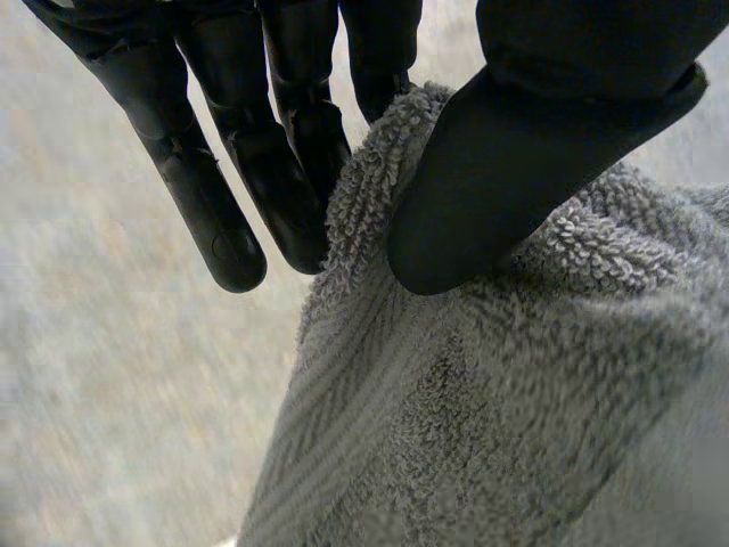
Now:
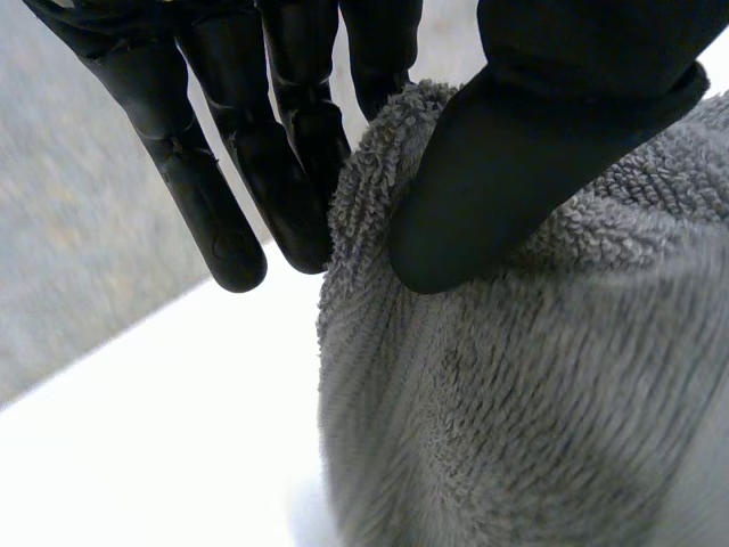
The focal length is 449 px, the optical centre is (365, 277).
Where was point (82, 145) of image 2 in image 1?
[233, 356]
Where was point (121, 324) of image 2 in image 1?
[232, 529]
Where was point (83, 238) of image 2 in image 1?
[217, 440]
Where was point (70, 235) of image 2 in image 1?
[206, 436]
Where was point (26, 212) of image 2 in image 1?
[177, 413]
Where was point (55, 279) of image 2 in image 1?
[185, 477]
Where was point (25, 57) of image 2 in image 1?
[207, 287]
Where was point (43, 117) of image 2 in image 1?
[209, 333]
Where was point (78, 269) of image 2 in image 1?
[206, 469]
